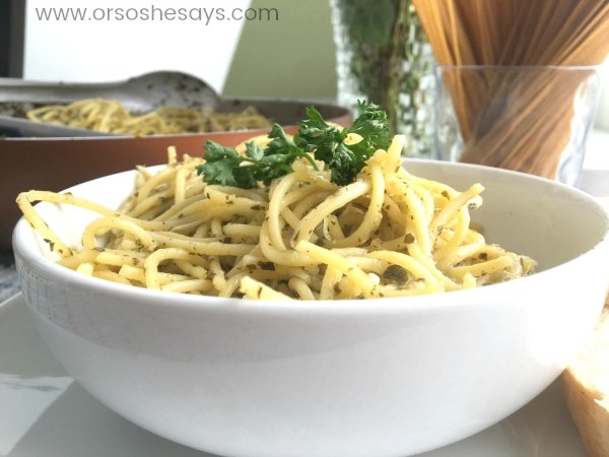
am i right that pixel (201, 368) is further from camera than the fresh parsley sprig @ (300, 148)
nope
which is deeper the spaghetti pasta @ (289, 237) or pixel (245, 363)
the spaghetti pasta @ (289, 237)
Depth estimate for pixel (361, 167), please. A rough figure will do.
281 mm
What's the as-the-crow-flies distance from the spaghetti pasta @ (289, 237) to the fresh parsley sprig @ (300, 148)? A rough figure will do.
32 mm
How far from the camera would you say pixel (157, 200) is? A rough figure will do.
314 mm
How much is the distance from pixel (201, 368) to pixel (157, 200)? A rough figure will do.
98 mm
